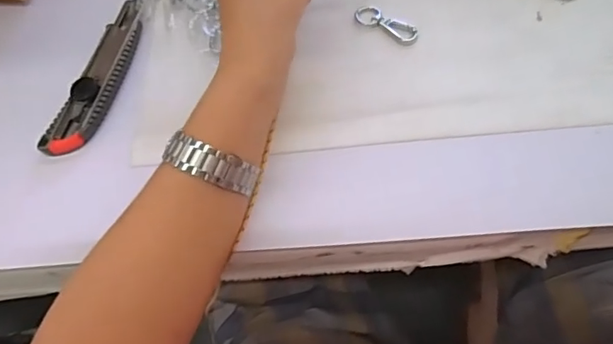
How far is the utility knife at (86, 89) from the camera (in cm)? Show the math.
Opposite edges: (141, 1), (50, 156)
Real size parallel to the image plane ≈ 15.1 cm
Size in pixels = √((141 − 50)² + (156 − 1)²) = 180 px
Focal length ≈ 500 px
Distance = focal length × real size ÷ size in pixels = 500 × 15.1 ÷ 180 = 41.9 cm
